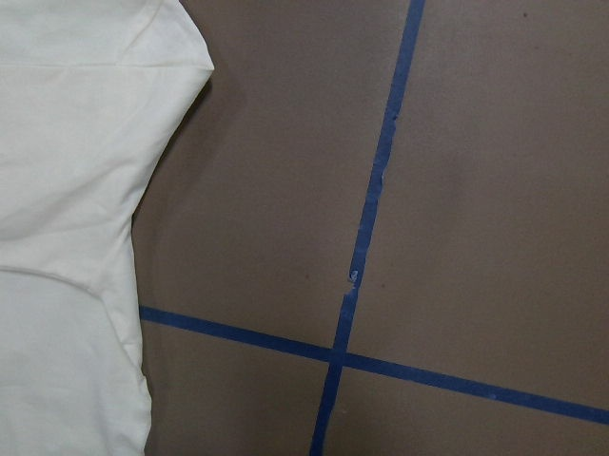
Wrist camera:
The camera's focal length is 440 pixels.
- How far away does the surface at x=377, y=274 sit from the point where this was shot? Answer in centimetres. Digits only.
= 31.3
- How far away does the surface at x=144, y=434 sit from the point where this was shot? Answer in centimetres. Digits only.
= 32.0
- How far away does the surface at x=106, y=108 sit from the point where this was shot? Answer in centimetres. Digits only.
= 32.6
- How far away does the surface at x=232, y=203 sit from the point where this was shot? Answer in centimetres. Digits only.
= 32.0
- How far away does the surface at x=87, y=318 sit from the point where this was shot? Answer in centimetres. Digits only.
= 32.4
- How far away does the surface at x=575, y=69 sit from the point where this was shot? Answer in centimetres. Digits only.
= 30.6
